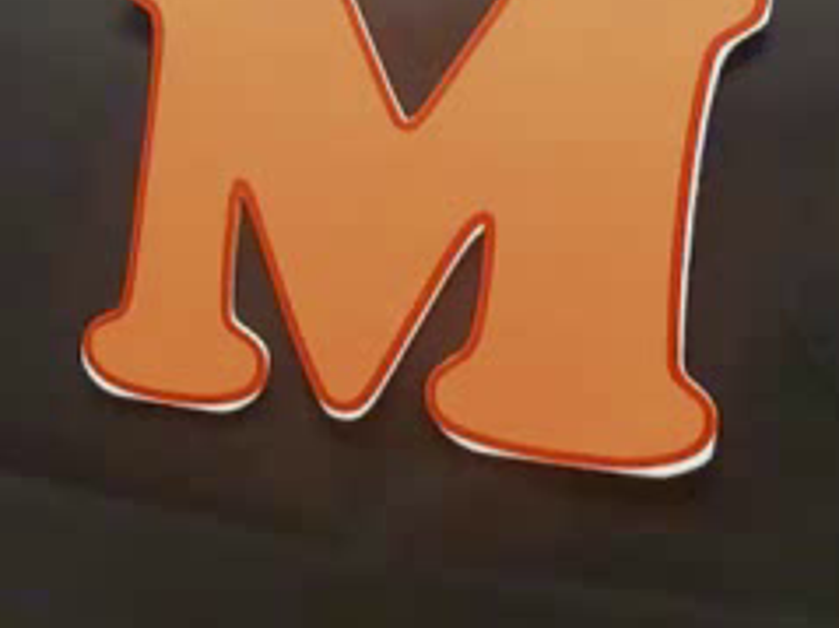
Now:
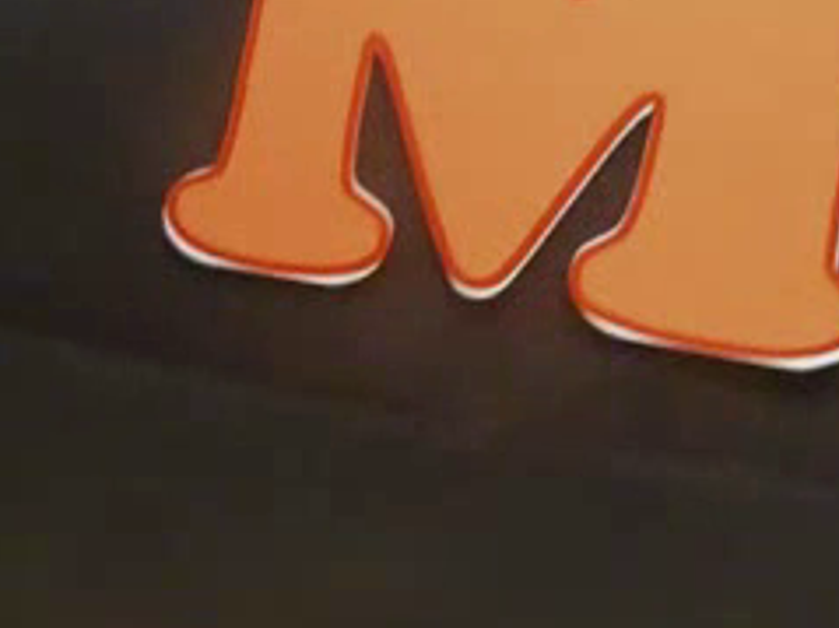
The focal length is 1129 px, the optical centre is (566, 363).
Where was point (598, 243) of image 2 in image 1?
[448, 361]
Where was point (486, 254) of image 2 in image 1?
[348, 377]
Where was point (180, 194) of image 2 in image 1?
[95, 335]
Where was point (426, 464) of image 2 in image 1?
[326, 584]
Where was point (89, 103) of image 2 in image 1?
[28, 256]
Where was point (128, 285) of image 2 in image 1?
[67, 419]
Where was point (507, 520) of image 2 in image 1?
out of view
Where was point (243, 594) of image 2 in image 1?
out of view
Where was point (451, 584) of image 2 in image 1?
out of view
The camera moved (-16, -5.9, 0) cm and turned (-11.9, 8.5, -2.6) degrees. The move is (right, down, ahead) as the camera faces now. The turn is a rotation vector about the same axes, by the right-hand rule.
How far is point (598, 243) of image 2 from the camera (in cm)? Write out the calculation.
Match in image 1: (448, 361)
Lens distortion: too large to triangulate
Estimated depth ≈ 57.1 cm
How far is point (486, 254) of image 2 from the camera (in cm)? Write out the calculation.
Match in image 1: (348, 377)
Lens distortion: too large to triangulate
Estimated depth ≈ 57.4 cm
